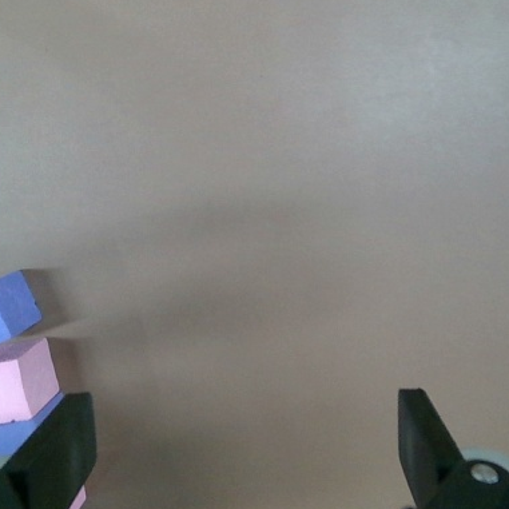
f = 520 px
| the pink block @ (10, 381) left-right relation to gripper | left |
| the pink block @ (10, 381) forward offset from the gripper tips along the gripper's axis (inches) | 12.4 |
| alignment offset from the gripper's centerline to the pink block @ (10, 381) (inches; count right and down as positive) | -9.7, 5.6 |
